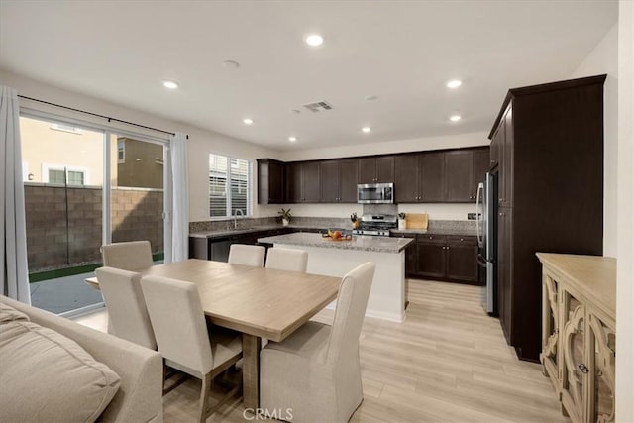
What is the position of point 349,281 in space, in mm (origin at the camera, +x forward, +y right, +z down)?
(1454, 168, 367)

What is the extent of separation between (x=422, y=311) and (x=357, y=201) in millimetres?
2788

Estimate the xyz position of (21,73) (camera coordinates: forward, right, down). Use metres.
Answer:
(2.77, -2.94, -1.37)

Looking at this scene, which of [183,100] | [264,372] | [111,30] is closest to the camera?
[264,372]

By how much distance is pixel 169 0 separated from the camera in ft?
5.81

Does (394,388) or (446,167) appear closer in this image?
(394,388)

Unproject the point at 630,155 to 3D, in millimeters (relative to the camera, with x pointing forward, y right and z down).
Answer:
(691, 778, -140)

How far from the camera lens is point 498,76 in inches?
111

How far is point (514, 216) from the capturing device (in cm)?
229

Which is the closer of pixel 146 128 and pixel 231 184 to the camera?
pixel 146 128

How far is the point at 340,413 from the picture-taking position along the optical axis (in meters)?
1.57

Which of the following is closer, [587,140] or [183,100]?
[587,140]

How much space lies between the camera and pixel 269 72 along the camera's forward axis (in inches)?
108

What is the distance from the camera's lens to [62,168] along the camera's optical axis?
11.0 ft

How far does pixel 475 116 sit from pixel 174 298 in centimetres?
443

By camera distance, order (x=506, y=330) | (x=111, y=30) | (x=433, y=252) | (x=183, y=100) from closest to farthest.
(x=111, y=30) → (x=506, y=330) → (x=183, y=100) → (x=433, y=252)

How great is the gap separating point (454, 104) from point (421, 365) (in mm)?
3089

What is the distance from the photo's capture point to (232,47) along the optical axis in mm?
2297

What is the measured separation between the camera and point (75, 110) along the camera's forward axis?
10.6 ft

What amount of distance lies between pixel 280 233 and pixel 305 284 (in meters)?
4.08

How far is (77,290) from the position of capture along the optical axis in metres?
3.76

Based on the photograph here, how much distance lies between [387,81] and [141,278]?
2.84 m

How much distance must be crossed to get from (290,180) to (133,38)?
452cm
